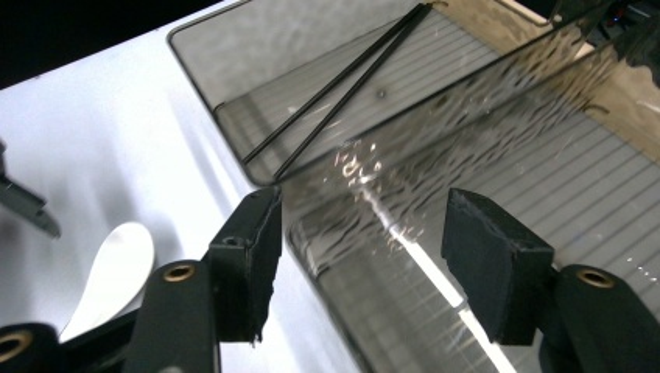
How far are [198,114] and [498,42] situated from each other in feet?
0.902

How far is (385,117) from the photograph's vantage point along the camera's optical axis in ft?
0.900

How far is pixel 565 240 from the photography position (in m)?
0.209

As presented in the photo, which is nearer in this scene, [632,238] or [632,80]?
[632,238]

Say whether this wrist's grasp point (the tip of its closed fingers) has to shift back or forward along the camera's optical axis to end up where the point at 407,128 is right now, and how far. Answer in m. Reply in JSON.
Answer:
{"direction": "forward", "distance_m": 0.075}

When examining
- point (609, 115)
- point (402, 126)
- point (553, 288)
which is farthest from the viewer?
point (609, 115)

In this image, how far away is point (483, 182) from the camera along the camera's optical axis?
0.235 m

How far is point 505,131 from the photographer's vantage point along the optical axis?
20.7cm

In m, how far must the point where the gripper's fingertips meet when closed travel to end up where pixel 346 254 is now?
0.109

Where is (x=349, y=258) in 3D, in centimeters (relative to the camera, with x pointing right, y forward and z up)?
(1.3, 21.7, -4.6)

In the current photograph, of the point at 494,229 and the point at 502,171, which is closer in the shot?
the point at 494,229

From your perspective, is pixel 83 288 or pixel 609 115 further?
pixel 609 115

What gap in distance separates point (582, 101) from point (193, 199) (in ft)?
0.980

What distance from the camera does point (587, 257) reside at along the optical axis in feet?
0.664

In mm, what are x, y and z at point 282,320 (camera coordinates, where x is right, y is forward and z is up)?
(-28, 202, -80)

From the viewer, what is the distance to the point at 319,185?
182 mm

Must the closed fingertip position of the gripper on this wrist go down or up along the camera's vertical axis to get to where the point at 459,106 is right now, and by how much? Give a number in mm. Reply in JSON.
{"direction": "up", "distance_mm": 58}

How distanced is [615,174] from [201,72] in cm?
31.0

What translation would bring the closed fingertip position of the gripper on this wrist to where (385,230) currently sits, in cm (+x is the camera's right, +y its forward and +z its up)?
(2.8, 11.1, -2.0)

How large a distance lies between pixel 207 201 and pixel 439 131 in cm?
17.1

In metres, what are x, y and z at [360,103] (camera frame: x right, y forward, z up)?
(0.026, 0.284, 0.071)

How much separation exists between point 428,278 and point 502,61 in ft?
0.439

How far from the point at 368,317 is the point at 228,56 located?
0.222 meters

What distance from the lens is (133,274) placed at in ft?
0.696

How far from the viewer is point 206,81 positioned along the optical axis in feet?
0.905

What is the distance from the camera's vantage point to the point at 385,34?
0.322m

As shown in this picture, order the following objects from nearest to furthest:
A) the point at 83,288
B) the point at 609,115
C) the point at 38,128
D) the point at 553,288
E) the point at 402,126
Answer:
the point at 553,288, the point at 402,126, the point at 83,288, the point at 609,115, the point at 38,128
